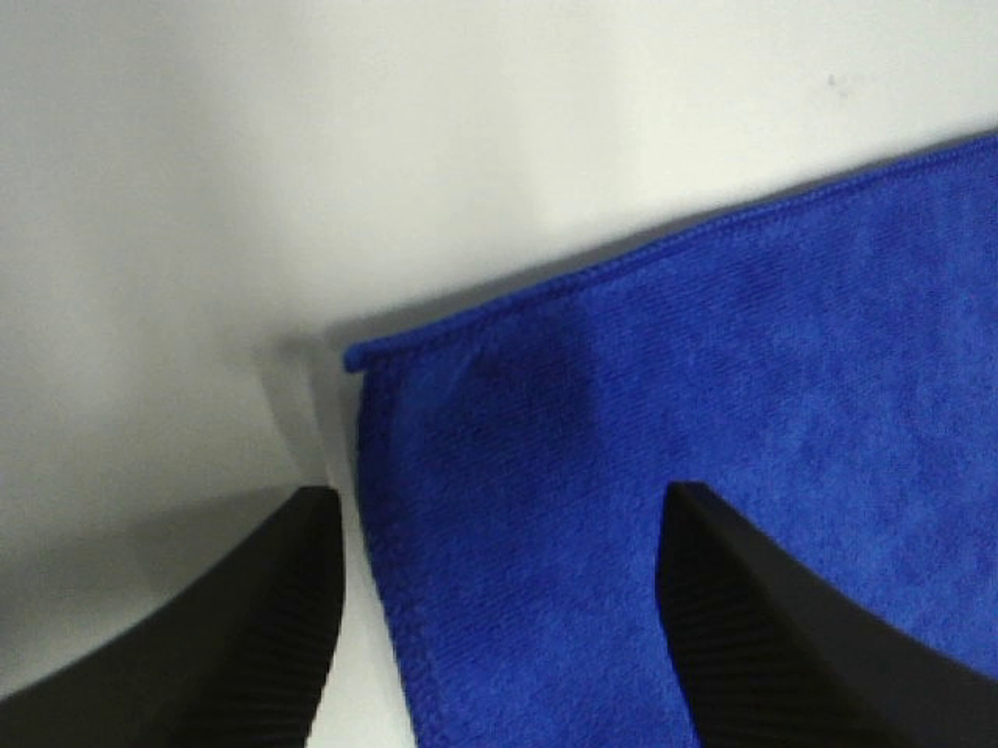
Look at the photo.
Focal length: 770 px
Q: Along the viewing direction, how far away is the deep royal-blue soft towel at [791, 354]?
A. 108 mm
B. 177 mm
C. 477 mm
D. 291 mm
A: B.
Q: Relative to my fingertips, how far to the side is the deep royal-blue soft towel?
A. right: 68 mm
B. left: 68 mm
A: A.
